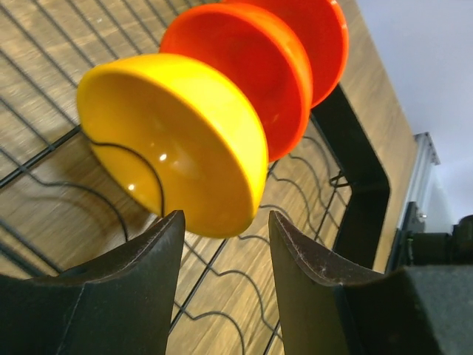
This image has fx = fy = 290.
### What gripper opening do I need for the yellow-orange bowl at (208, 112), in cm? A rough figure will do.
10

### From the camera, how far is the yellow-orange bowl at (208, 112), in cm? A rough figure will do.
12

